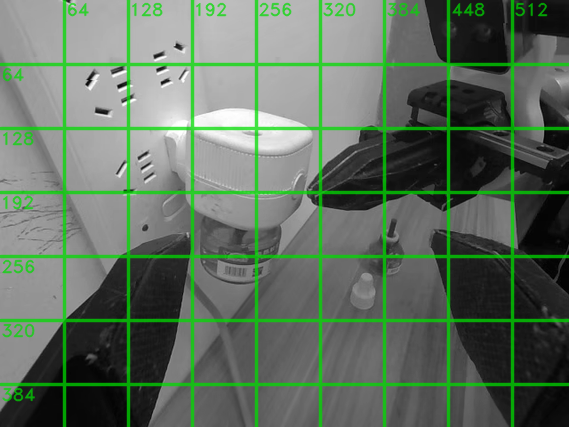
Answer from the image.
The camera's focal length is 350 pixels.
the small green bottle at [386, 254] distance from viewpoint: 41.0 centimetres
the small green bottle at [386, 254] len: 7.0 centimetres
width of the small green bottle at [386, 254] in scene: 3.9 centimetres
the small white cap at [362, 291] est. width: 2.4 centimetres
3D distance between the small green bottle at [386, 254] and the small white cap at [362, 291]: 6.4 centimetres
